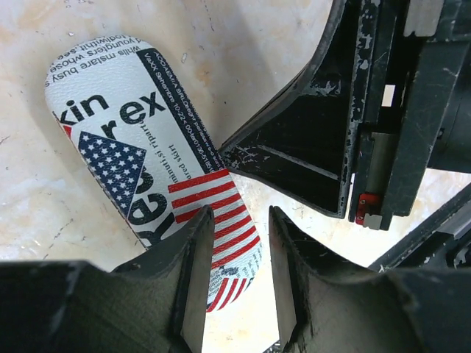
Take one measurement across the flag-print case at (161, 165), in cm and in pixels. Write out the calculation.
Physical size ~ 14.9 cm
Endpoints: (80, 44), (244, 289)
Size in pixels = sqrt((244 - 80)**2 + (289 - 44)**2) = 295 px
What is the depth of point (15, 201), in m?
0.14
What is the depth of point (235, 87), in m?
0.19
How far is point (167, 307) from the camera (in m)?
0.06
